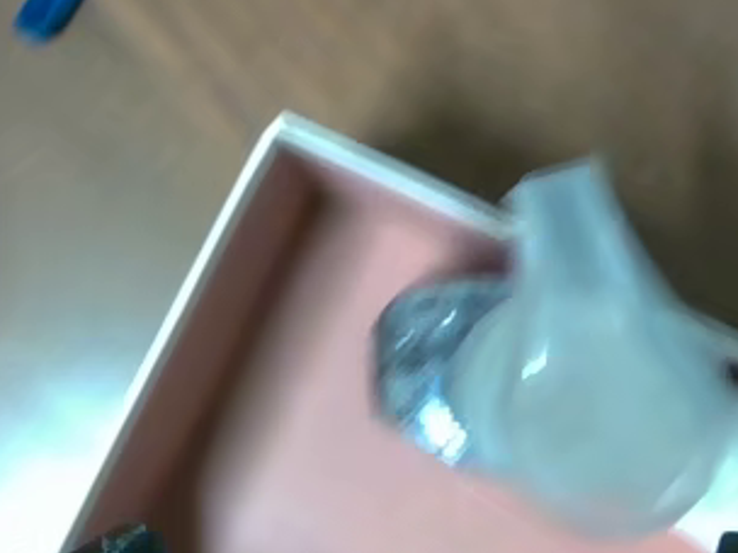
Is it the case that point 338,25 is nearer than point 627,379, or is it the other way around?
point 627,379

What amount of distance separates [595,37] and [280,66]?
0.12 m

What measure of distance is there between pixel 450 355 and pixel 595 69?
0.513 feet

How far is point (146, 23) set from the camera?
11.48 inches

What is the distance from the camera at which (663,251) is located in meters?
0.28

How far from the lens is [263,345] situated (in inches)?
11.05

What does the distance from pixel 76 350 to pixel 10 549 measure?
73 millimetres

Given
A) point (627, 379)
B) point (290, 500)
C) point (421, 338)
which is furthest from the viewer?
point (290, 500)

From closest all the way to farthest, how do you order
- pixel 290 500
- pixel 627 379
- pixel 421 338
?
pixel 627 379 → pixel 421 338 → pixel 290 500

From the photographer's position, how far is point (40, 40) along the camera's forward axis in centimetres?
29.2

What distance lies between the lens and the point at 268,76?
11.37 inches

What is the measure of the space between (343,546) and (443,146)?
5.78 inches

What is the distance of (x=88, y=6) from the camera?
293 millimetres

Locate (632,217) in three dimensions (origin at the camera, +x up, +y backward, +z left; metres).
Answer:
(0.022, -0.281, -0.096)

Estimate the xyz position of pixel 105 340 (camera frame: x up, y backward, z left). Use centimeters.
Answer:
(-2.3, -28.5, 9.2)

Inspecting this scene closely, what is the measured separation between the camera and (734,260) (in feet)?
0.92

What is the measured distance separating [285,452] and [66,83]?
0.15m

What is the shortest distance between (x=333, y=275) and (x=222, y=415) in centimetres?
6.3

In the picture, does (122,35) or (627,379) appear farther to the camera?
(122,35)

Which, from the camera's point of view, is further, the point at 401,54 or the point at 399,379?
the point at 401,54

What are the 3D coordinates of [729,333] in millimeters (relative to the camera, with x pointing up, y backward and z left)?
(-21, -277, -132)

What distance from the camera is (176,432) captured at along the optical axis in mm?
265

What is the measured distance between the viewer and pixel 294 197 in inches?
10.75
